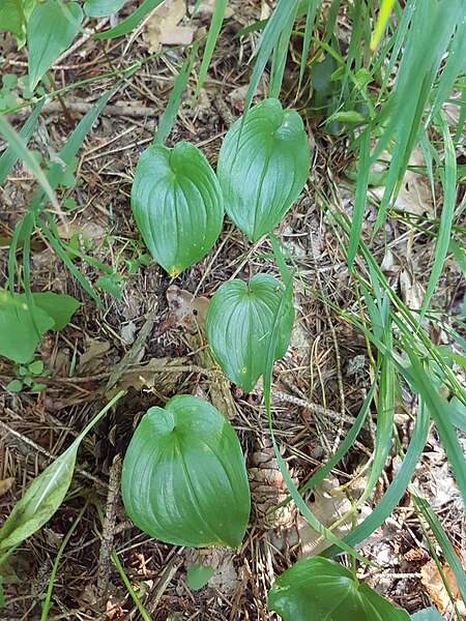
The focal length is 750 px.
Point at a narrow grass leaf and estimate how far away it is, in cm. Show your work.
Location: (275, 446)
Edges: (286, 281), (352, 556)
Size in the image = √((352 - 286)² + (556 - 281)²) = 283 px
Actual size ≈ 10.0 cm
Depth = focal length × actual size / size in the image = 750 × 10.0 / 283 = 26.5 cm
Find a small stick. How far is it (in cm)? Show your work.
Location: (108, 532)
Edges: (102, 619), (116, 455)
Size in the image = √((116 - 102)² + (619 - 455)²) = 165 px
Actual size ≈ 6.6 cm
Depth = focal length × actual size / size in the image = 750 × 6.6 / 165 = 30.0 cm
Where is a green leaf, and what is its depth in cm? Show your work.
Location: (186, 476)
Edges: (168, 402), (205, 544)
Size in the image = √((205 - 168)² + (544 - 402)²) = 147 px
Actual size ≈ 5.5 cm
Depth = focal length × actual size / size in the image = 750 × 5.5 / 147 = 28.1 cm
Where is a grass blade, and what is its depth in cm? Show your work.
Location: (446, 212)
Edges: (419, 322), (442, 115)
Size in the image = √((442 - 419)² + (322 - 115)²) = 208 px
Actual size ≈ 7.8 cm
Depth = focal length × actual size / size in the image = 750 × 7.8 / 208 = 28.1 cm
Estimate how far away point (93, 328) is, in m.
0.34
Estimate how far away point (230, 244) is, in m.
0.36
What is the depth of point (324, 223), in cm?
37.0
